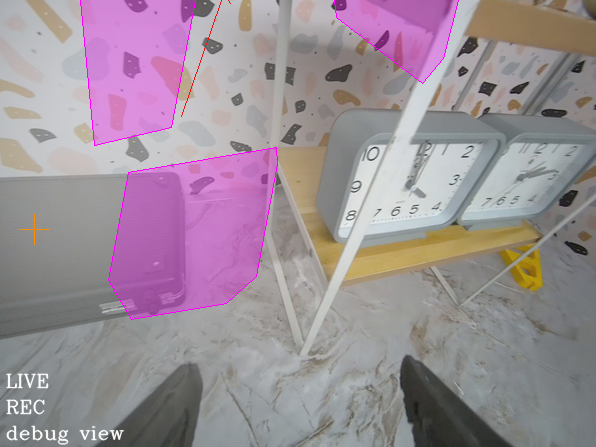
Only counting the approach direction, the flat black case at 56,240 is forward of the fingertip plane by 20.0 cm.
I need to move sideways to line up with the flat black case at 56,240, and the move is 29.1 cm left.
